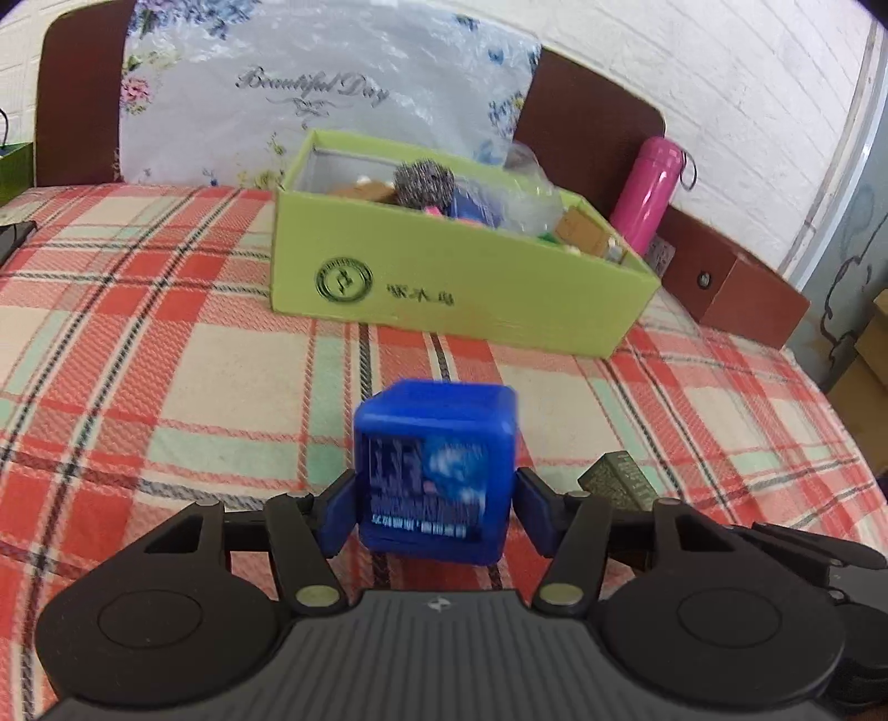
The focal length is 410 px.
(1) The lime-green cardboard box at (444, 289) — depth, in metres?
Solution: About 0.264 metres.
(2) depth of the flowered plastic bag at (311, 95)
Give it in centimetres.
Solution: Approximately 36.1 centimetres.
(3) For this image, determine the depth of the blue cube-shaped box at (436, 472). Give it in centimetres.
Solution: Close to 12.4 centimetres.
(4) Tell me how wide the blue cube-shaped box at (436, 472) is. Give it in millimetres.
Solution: My estimate is 50 millimetres.
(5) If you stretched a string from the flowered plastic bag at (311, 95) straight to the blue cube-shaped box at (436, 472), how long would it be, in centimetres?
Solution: Straight line: 43.5 centimetres.
